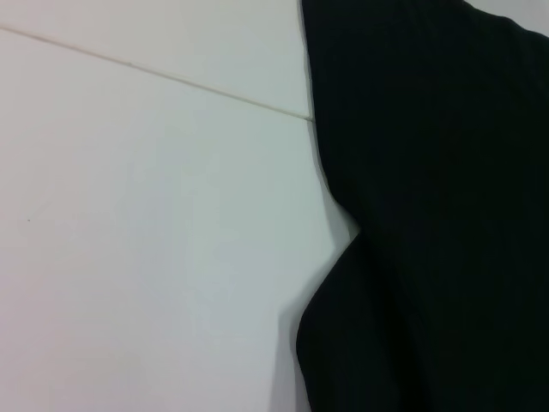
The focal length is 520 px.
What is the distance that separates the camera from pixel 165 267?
0.765 feet

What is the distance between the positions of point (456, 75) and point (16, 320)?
410 mm

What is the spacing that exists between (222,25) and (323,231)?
0.193 m

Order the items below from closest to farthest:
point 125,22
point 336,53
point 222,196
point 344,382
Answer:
point 344,382 → point 222,196 → point 125,22 → point 336,53

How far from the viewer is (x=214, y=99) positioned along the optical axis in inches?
12.97

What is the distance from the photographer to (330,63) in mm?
407

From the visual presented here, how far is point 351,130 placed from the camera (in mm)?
356

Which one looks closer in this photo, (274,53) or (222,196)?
(222,196)

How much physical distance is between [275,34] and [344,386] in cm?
28.4

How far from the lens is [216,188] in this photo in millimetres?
278

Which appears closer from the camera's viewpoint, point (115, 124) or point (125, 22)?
point (115, 124)

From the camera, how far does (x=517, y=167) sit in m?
0.405

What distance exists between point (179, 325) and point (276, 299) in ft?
0.161

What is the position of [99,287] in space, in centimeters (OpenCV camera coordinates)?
(-6.9, 3.2, 21.5)

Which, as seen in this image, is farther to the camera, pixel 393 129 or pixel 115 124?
pixel 393 129

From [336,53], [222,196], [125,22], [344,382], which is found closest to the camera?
[344,382]

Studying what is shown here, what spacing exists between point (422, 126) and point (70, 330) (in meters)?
0.293

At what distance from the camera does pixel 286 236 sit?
27.4cm

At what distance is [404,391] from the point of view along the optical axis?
0.780 feet

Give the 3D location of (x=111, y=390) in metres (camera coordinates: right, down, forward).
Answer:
(-0.057, 0.066, 0.191)

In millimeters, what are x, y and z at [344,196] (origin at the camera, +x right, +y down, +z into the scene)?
(45, -8, 311)

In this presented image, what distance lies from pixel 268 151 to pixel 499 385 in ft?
0.575

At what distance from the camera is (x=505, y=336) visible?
28.0cm
